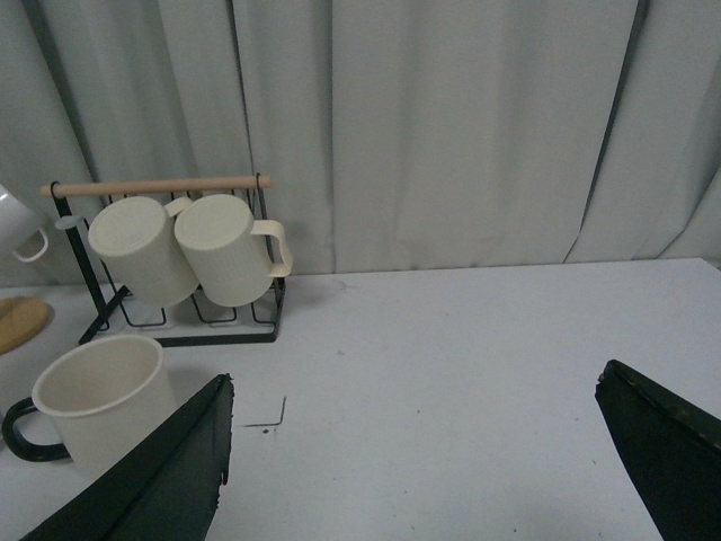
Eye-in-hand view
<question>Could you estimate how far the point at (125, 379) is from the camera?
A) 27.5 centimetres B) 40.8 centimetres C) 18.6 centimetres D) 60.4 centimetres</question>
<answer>B</answer>
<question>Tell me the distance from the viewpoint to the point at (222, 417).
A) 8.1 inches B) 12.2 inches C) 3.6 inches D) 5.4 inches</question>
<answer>C</answer>
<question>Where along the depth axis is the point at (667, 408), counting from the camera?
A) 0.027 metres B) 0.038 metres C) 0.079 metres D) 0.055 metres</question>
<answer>C</answer>
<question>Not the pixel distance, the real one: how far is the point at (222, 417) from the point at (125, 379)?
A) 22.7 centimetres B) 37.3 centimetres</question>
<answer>B</answer>
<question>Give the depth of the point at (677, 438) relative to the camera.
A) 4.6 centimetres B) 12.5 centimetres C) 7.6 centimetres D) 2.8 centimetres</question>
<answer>C</answer>
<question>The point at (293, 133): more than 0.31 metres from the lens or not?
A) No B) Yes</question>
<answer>B</answer>
